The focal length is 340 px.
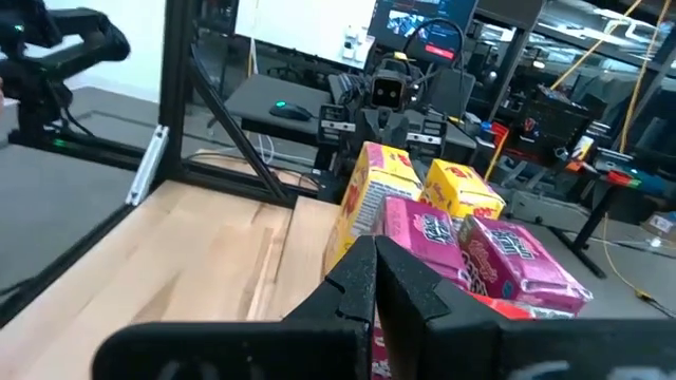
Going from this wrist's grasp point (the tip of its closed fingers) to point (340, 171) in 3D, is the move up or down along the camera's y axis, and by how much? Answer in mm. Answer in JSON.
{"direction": "up", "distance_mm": 56}

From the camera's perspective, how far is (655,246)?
367.5 cm

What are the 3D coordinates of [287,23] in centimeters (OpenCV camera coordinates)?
(-48.1, -139.4, 284.2)

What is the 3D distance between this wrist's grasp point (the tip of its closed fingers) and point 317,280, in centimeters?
21.4

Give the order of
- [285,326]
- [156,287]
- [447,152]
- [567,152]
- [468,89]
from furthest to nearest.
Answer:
1. [468,89]
2. [567,152]
3. [447,152]
4. [156,287]
5. [285,326]

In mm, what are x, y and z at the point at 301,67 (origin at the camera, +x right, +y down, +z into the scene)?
(-387, -1090, 3010)

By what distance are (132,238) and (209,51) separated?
3.051 m

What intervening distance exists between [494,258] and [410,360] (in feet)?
0.465

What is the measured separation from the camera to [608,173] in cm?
254.0

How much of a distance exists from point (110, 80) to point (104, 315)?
3.630m

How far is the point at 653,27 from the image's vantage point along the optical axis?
3.432 meters

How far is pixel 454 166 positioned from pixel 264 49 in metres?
2.992

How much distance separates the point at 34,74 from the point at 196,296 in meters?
0.511

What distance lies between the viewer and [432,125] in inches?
19.50

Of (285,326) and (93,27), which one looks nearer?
(285,326)

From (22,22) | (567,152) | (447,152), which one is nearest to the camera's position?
(22,22)

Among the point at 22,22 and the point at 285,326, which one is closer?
the point at 285,326

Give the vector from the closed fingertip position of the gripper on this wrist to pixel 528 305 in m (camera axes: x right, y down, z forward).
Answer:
(0.080, 0.039, 0.060)

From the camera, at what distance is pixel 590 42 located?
3.461 meters

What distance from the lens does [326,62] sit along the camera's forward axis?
9.852 feet

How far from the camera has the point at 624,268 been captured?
3.087 meters

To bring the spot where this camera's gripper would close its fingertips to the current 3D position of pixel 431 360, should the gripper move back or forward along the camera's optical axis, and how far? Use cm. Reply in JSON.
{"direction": "back", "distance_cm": 5.3}

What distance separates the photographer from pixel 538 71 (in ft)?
11.600

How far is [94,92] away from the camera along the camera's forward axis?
10.785 feet

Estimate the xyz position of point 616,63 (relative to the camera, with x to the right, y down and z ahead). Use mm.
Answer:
(2825, -1325, 3535)

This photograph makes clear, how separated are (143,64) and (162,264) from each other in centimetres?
338.8

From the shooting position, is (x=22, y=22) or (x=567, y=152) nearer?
(x=22, y=22)
